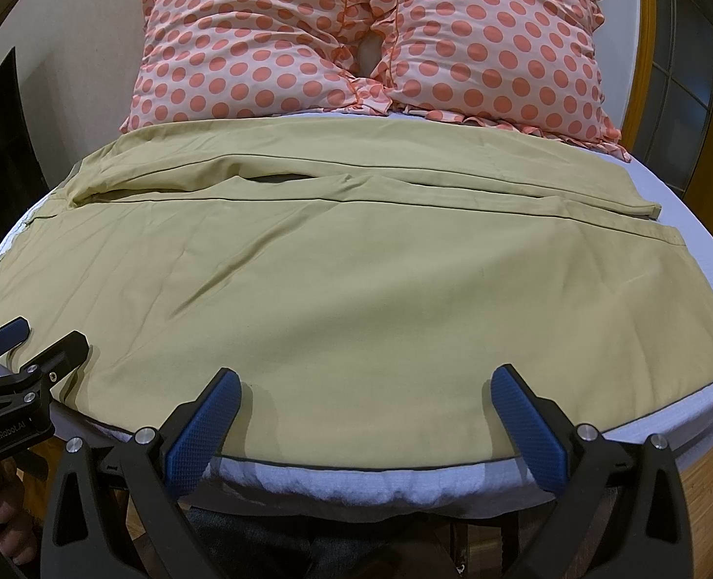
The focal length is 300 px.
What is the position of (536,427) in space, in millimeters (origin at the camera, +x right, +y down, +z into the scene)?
(52, 41, 70)

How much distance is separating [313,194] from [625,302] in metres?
0.229

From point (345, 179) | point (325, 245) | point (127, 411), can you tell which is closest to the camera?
point (127, 411)

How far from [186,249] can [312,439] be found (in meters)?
0.146

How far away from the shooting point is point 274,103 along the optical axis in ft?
1.234

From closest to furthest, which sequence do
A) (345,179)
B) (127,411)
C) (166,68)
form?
(127,411)
(345,179)
(166,68)

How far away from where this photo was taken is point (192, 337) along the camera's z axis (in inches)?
5.04

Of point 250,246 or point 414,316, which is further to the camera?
point 250,246

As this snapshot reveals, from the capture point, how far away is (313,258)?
16.6cm

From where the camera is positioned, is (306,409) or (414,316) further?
(414,316)

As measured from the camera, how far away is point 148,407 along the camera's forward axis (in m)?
0.102

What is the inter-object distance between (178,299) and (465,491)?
0.164m

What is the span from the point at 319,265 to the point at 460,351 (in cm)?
8.5

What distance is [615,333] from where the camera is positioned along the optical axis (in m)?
0.121

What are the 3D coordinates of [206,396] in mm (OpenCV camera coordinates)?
(-50, 36, 87)

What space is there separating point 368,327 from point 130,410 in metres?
0.119

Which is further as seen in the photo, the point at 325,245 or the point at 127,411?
the point at 325,245

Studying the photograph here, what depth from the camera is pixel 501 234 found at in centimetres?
17.5

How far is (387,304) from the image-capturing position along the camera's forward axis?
0.461 feet

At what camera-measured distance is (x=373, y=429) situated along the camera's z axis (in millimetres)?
102

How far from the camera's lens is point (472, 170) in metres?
0.235

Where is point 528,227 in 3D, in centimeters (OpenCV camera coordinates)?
(11.7, -4.2, 17.9)

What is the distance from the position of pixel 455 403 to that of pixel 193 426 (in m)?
0.093
